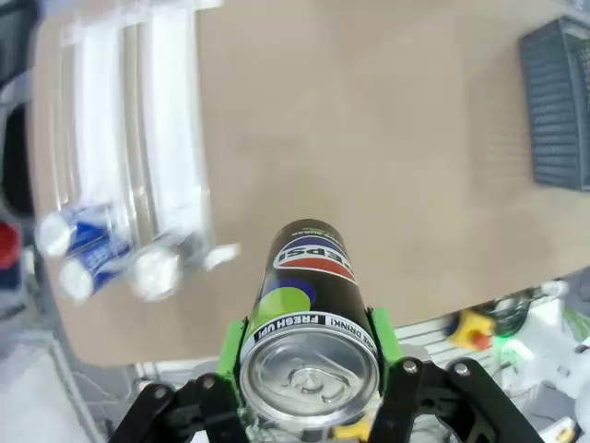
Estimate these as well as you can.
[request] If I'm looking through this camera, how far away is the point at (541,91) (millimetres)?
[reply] Somewhere near 417 mm.
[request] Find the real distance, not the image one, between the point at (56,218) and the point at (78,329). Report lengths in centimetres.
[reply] Best guess: 27.1 cm.
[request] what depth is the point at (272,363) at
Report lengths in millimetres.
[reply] Depth: 115 mm.
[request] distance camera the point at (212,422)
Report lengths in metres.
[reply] The camera is 0.090 m from the point at (212,422).
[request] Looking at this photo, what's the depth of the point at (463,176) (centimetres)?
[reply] 47.5 cm.
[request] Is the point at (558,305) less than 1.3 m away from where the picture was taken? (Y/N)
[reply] Y
